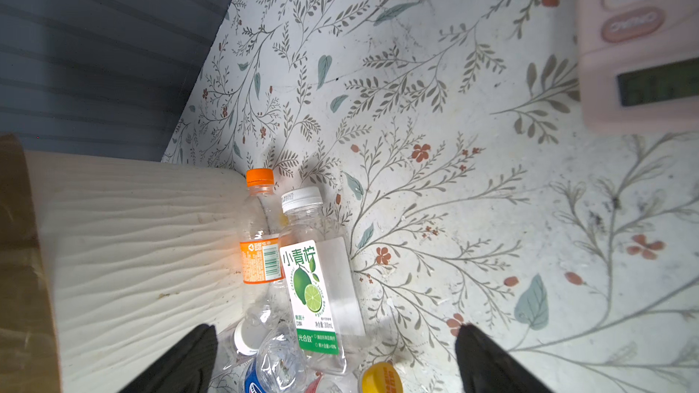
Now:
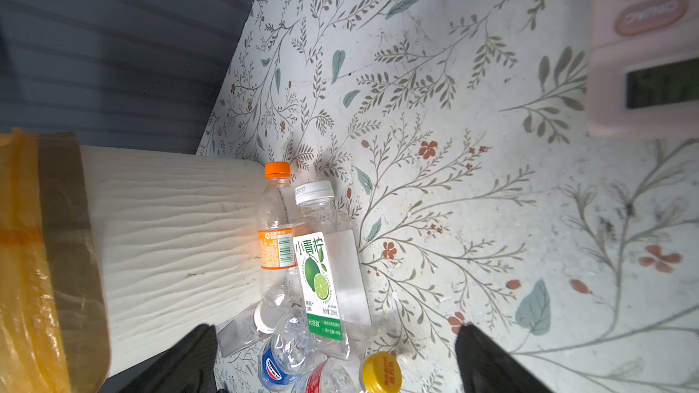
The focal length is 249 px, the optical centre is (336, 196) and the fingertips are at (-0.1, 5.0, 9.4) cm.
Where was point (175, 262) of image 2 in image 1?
[144, 282]
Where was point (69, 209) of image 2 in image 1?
[11, 224]
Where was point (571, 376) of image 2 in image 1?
[571, 367]
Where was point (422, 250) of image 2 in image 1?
[417, 254]
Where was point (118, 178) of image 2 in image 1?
[74, 187]
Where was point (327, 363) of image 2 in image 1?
[321, 381]
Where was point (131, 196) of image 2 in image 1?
[91, 207]
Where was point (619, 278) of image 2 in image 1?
[610, 268]
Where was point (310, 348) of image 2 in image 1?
[300, 367]
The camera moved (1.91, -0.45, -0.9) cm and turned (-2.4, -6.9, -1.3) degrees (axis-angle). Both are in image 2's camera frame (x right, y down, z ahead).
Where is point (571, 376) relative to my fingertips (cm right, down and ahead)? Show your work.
In image 1: (571, 367)
Lens distortion: small
Without the rotation = (571, 367) rotated by (2.4, 6.9, 1.3) degrees = (622, 379)
Parallax in x = 622 − 571 = 51 px
Pixels from centre = 622 − 336 = 286 px
Depth = (focal length × move right − pixels from centre × move ahead) ÷ parallax = (249 × 1.91 − 286 × (-0.9)) ÷ 51 = (475.59 − (-257.4)) ÷ 51 = 732.99 ÷ 51 = 14.4 cm
Right of the camera ≈ 13.7 cm
Down from the camera ≈ 9.8 cm
Offset = (right, down, depth) − fingertips = (13.7, 9.8, 14.4) − (-0.1, 5.0, 9.4) = (13.8, 4.8, 5.0) cm
Would the fingertips close on that exact spot? no
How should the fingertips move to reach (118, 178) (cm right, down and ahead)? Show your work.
In image 1: (74, 187)
Lens distortion: small
Without the rotation = (74, 187) rotated by (2.4, 6.9, 1.3) degrees = (130, 173)
Parallax in x = 130 − 118 = 12 px
Pixels from centre = 130 − 336 = -206 px
Depth = (focal length × move right − pixels from centre × move ahead) ÷ parallax = (249 × 1.91 − (-206) × (-0.9)) ÷ 12 = (475.59 − 185.4) ÷ 12 = 290.19 ÷ 12 = 24.2 cm
Right of the camera = (x − centre x) × depth ÷ focal length = (118 − 336) × 24.2 ÷ 249 = -21.2 cm
Down from the camera = (y − centre y) × depth ÷ focal length = (178 − 196) × 24.2 ÷ 249 = -1.7 cm
Offset = (right, down, depth) − fingertips = (-21.2, -1.7, 24.2) − (-0.1, 5.0, 9.4) = (-21.1, -6.7, 14.8) cm
Would the fingertips close on that exact spot? no
